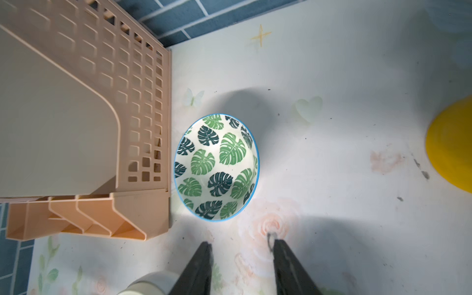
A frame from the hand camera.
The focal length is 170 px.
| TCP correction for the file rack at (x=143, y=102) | 6.1 in to the left, then 1.4 in up |
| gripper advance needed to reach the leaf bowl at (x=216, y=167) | 6.3 in |
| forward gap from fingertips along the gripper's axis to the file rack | 8.1 in |
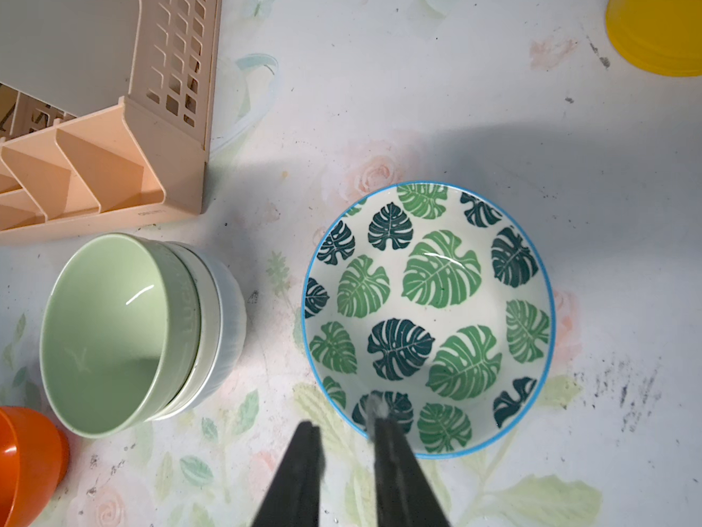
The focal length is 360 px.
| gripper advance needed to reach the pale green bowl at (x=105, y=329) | 5.6 in |
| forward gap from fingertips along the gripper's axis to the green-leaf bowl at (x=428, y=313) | 4.5 in |
